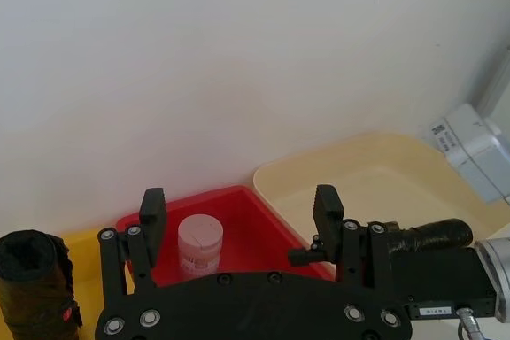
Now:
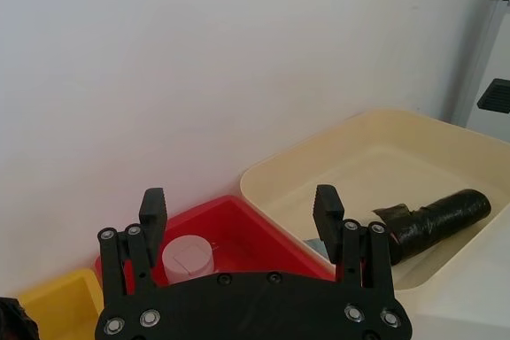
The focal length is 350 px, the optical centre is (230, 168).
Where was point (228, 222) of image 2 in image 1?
[236, 210]
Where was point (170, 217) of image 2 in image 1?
[186, 196]
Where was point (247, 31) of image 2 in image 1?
[287, 41]
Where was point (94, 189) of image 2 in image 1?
[128, 158]
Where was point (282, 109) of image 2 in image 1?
[302, 116]
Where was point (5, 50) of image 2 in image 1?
[86, 24]
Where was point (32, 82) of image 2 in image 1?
[100, 55]
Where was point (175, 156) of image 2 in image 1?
[202, 141]
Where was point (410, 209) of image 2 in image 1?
[401, 227]
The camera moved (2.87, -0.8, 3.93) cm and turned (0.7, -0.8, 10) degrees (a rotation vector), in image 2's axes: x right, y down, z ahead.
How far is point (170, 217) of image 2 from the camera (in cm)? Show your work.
Match in image 1: (186, 196)
Lens distortion: small
With the camera's turn undone = (186, 196) rotated by (-0.7, 0.8, -10) degrees = (197, 207)
Disparity in x = 197 − 170 = 27 px
Pixels from centre = 197 − 230 = -33 px
Depth = (focal length × move right − pixels from centre × move ahead) / disparity = (350 × 2.87 − (-33) × 3.93) / 27 = (1004.5 − (-129.69)) / 27 = 1134.19 / 27 = 42.0 cm
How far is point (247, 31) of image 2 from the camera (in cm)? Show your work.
Match in image 1: (287, 41)
Lens distortion: small
With the camera's turn undone = (287, 41) rotated by (-0.7, 0.8, -10) degrees = (269, 37)
Disparity in x = 269 − 247 = 22 px
Pixels from centre = 269 − 230 = 39 px
Depth = (focal length × move right − pixels from centre × move ahead) / disparity = (350 × 2.87 − 39 × 3.93) / 22 = (1004.5 − 153.27) / 22 = 851.23 / 22 = 38.7 cm
